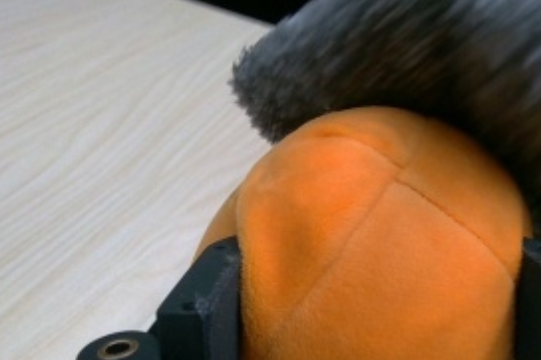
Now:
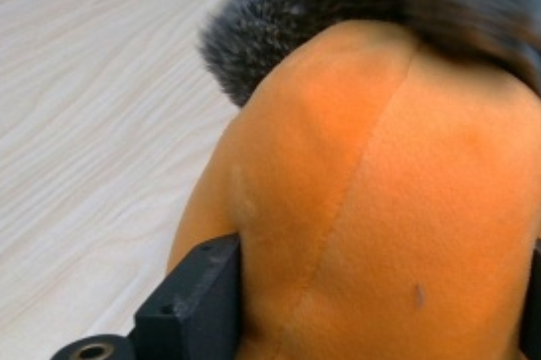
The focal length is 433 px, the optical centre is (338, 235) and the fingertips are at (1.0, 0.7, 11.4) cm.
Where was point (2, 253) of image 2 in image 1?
[41, 282]
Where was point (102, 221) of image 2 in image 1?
[128, 256]
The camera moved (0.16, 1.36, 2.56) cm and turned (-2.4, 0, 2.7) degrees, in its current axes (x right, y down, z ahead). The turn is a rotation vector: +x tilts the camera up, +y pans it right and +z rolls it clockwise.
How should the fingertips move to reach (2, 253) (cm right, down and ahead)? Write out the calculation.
In image 1: (41, 282)
Lens distortion: small
Corrected for the turn = (41, 282) rotated by (2.4, 0, -2.7) degrees = (44, 278)
Shift in x = 44 - 2 = 42 px
Pixels from centre = 44 - 338 = -294 px
Depth = (focal length * move right - pixels from centre * move ahead) / shift = (433 * 0.16 - (-294) * 2.56) / 42 = (69.28 - (-752.64)) / 42 = 821.92 / 42 = 19.6 cm
Right of the camera: about -15.4 cm
Down from the camera: about 0.9 cm
Offset = (right, down, depth) - fingertips = (-15.4, 0.9, 19.6) - (1.0, 0.7, 11.4) = (-16.4, 0.2, 8.2) cm
Would closing now pinch that exact spot? no
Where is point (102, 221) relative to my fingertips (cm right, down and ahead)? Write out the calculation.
In image 1: (128, 256)
Lens distortion: small
Corrected for the turn = (128, 256) rotated by (2.4, 0, -2.7) degrees = (129, 248)
Shift in x = 129 - 102 = 27 px
Pixels from centre = 129 - 338 = -209 px
Depth = (focal length * move right - pixels from centre * move ahead) / shift = (433 * 0.16 - (-209) * 2.56) / 27 = (69.28 - (-535.04)) / 27 = 604.32 / 27 = 22.4 cm
Right of the camera = (x - centre x) * depth / focal length = (102 - 338) * 22.4 / 433 = -12.2 cm
Down from the camera = (y - centre y) * depth / focal length = (221 - 235) * 22.4 / 433 = -0.7 cm
Offset = (right, down, depth) - fingertips = (-12.2, -0.7, 22.4) - (1.0, 0.7, 11.4) = (-13.2, -1.4, 11.0) cm
Would closing now pinch that exact spot? no
